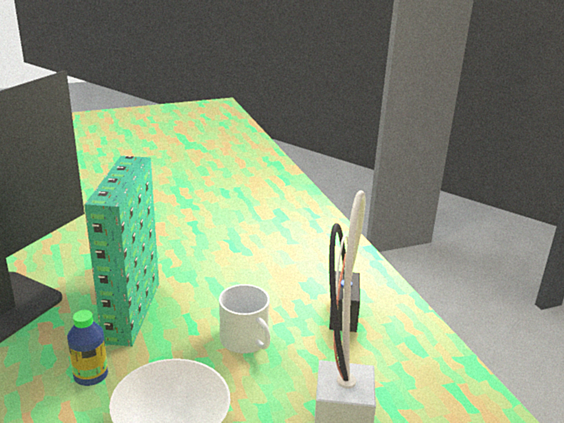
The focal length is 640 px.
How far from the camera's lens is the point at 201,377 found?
1.05m

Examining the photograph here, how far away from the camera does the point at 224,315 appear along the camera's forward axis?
1.13 metres

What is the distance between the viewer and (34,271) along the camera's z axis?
4.434 feet

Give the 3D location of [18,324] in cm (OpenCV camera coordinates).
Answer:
(-49.1, 21.1, 118.2)

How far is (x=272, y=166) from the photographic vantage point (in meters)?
1.87

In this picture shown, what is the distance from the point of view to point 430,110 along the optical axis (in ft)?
9.42

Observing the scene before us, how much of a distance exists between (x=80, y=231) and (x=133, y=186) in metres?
0.48

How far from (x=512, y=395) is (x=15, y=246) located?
943 mm

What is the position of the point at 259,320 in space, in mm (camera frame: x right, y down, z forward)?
(-39, 189, 1116)

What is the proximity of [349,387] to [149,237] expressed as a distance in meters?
0.50

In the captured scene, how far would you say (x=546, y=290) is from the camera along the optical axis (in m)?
2.74

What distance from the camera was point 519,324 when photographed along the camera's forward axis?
2.70 meters

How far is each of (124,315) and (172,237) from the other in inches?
15.45

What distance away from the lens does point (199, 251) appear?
1.45 metres

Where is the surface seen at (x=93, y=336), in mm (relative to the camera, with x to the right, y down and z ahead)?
(-306, 204, 1032)

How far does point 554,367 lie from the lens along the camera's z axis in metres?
2.48
